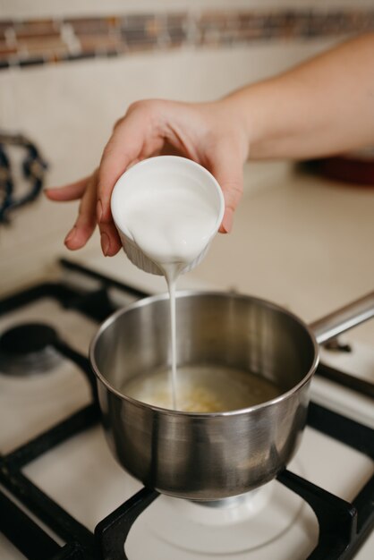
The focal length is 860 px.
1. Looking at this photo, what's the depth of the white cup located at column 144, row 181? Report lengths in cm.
56.4cm.
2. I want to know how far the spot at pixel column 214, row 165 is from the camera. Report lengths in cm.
61.5cm.
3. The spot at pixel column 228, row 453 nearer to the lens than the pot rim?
Yes.
